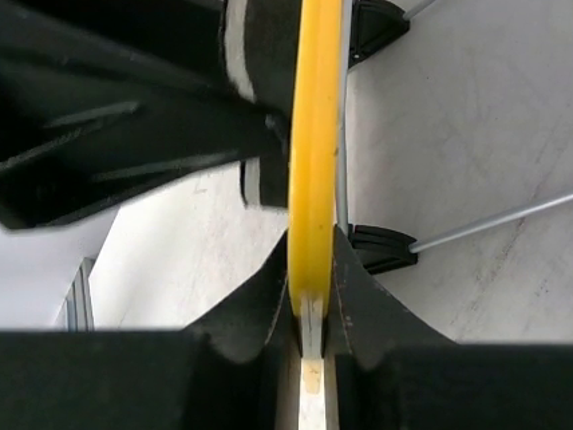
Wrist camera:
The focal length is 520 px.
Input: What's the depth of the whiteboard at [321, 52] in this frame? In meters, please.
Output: 0.086 meters.
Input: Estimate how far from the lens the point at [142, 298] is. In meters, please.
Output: 0.575 meters.
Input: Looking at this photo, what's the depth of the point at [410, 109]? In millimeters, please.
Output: 295 millimeters.
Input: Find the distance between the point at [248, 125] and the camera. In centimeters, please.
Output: 14.6 centimeters.
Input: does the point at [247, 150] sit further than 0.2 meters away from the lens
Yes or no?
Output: No.
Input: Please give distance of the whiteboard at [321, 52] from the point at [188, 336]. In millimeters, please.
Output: 63 millimeters.
